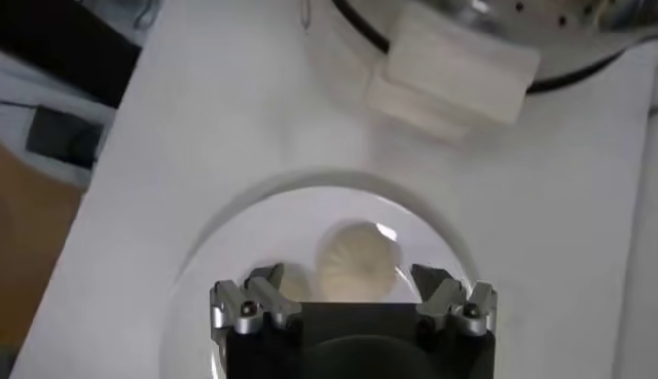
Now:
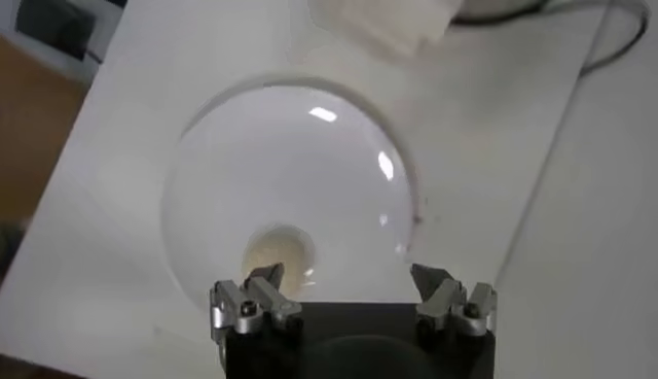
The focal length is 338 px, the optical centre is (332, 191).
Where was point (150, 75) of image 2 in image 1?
[140, 197]
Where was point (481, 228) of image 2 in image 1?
[585, 319]
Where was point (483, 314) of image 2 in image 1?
on the gripper
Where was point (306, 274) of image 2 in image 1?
out of view
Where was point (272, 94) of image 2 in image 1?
[288, 197]
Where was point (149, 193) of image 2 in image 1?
[149, 345]
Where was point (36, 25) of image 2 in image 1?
[46, 143]
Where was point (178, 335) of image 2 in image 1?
out of view
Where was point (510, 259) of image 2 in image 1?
[637, 358]
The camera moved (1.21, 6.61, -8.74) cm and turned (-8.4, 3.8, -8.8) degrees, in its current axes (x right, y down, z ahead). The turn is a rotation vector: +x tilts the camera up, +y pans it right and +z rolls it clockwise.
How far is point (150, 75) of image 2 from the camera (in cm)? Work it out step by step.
Same point in image 1: (140, 197)
Lens distortion: small
Corrected for the turn = (140, 197) rotated by (8.4, -3.8, 8.8) degrees = (111, 113)
Disparity in x = 111 - 150 = -39 px
Pixels from centre = 111 - 332 = -221 px
Depth = (focal length * move right - pixels from centre * move ahead) / disparity = (338 * 1.21 - (-221) * (-8.74)) / (-39) = (408.98 - 1931.54) / (-39) = -1522.56 / (-39) = 39.0 cm
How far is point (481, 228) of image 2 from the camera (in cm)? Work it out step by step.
Same point in image 1: (585, 319)
Lens distortion: small
Corrected for the turn = (585, 319) rotated by (8.4, -3.8, 8.8) degrees = (524, 293)
Disparity in y = 293 - 228 = 65 px
Pixels from centre = 293 - 191 = 102 px
Depth = (focal length * move down - pixels from centre * move ahead) / disparity = (338 * 6.61 - 102 * (-8.74)) / 65 = (2234.18 - (-891.48)) / 65 = 3125.66 / 65 = 48.1 cm
